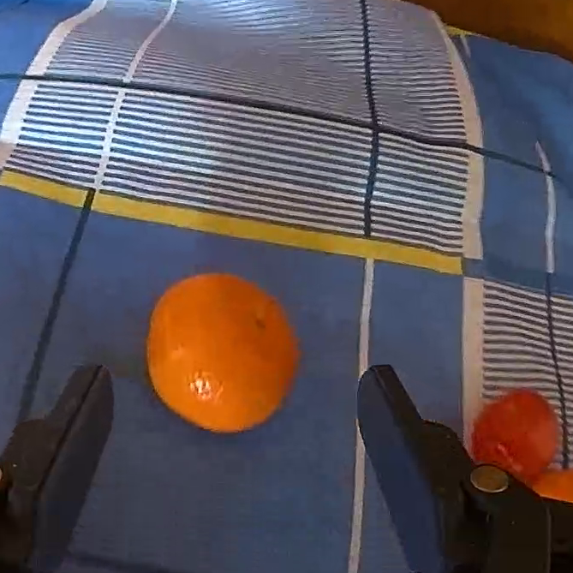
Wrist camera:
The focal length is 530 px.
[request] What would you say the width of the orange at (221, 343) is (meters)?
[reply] 0.038 m.
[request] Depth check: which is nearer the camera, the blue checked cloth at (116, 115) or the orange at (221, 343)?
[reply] The orange.
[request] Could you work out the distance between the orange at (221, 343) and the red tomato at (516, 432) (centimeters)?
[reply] 9.1 cm.
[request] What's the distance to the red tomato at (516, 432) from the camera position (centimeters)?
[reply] 12.9 cm.
